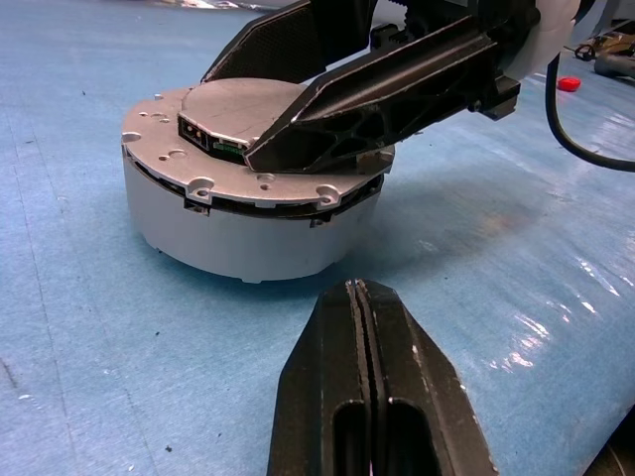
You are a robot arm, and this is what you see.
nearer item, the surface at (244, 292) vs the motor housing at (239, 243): The motor housing at (239, 243).
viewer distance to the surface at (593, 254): 22.6 cm.
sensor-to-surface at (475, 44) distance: 10.5 cm.
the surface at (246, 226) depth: 11.5 cm.
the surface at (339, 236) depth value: 13.2 cm.
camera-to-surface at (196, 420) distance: 10.9 cm.
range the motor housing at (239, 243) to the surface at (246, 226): 0.8 cm.
